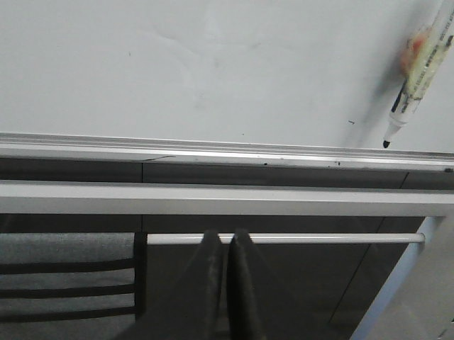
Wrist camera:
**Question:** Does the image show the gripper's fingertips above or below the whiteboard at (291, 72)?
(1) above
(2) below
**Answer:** 2

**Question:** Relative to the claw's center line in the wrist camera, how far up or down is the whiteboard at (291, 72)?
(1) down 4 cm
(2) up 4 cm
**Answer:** 2

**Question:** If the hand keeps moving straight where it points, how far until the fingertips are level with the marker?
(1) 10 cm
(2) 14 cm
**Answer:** 2

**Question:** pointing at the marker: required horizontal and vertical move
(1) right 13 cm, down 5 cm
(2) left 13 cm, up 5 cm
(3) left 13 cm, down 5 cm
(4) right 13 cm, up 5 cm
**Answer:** 4

